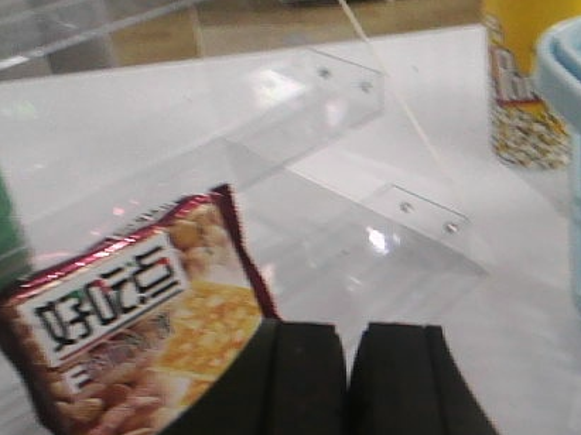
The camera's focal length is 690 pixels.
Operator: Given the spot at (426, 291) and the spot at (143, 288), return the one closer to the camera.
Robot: The spot at (143, 288)
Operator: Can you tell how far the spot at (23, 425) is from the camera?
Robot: 44.2 centimeters
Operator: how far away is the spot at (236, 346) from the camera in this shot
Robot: 40.7 centimeters
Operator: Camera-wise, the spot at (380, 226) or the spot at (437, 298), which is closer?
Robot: The spot at (437, 298)
